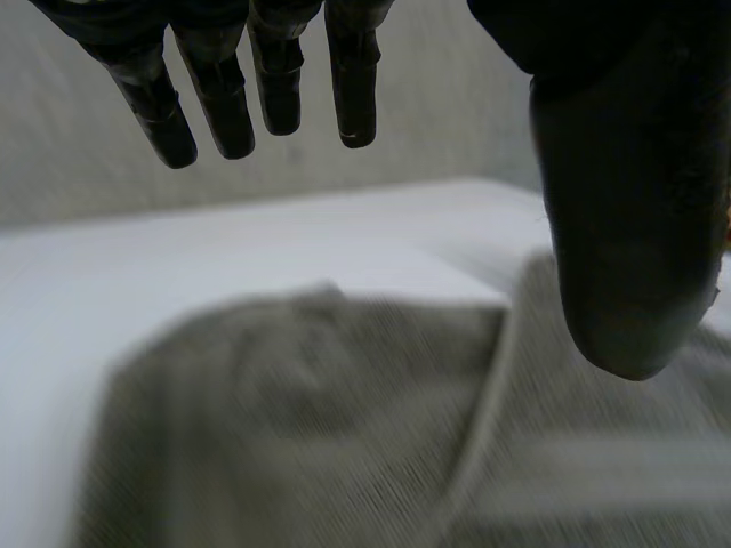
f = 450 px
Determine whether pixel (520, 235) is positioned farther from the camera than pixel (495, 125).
no

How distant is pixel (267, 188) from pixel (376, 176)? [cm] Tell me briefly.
Straight-line distance, pixel (376, 176) to pixel (267, 188): 21.2 cm.

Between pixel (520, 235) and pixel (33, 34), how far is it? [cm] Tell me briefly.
From pixel (33, 34) to pixel (520, 235) it is 64.3 cm.

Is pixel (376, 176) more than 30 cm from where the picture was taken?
yes

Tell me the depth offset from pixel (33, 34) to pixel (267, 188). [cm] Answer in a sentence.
In this image, pixel (267, 188) is behind pixel (33, 34) by roughly 22.5 cm.

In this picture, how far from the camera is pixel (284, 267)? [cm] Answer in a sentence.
The estimated depth of pixel (284, 267) from the camera is 51.6 cm.

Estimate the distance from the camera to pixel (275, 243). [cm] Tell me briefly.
The scene depth at pixel (275, 243) is 57.7 cm.

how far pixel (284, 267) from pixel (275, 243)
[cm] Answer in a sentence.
The real-world distance between pixel (284, 267) and pixel (275, 243) is approximately 7.2 cm.

